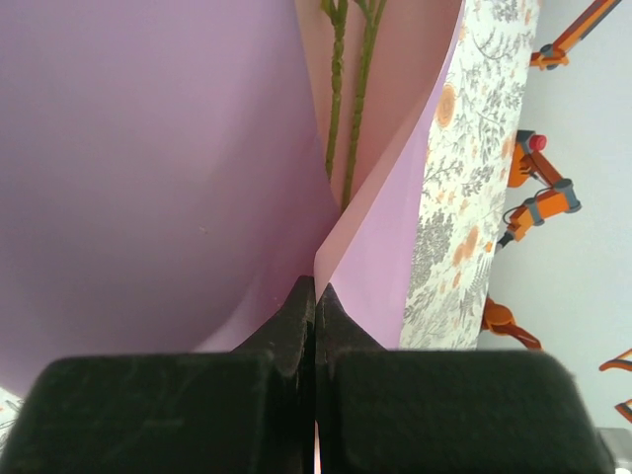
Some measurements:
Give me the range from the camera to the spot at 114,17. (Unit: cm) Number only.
14.7
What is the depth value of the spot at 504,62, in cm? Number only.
45.2
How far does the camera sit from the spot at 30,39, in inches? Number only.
5.1
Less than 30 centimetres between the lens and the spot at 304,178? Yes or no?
Yes
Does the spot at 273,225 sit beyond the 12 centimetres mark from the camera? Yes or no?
Yes
